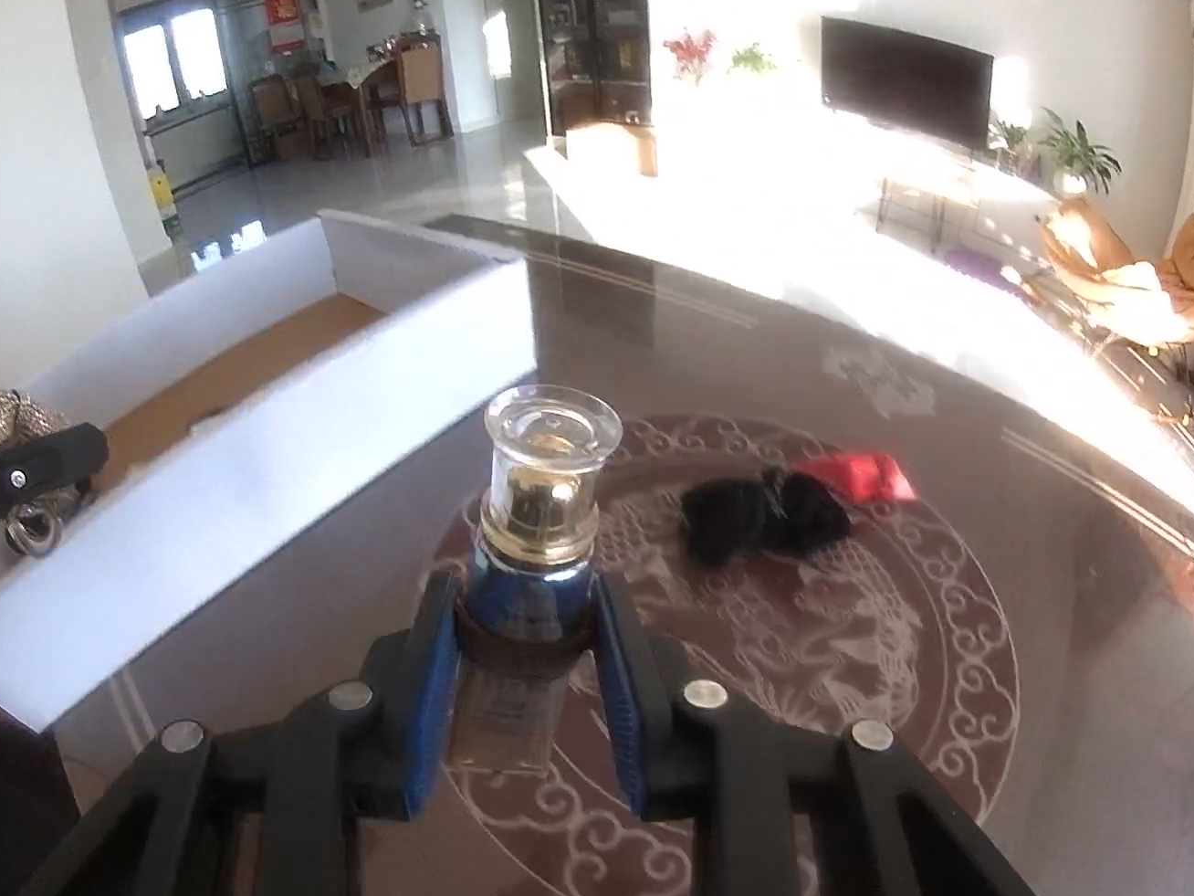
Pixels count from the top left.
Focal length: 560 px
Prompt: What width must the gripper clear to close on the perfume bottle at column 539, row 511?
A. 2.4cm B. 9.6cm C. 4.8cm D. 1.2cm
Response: A

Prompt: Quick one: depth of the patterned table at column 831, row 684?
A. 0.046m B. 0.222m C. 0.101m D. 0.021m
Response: B

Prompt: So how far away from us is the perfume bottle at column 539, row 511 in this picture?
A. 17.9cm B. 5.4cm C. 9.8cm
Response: C

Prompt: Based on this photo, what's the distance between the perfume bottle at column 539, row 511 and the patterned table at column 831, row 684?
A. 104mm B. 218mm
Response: B

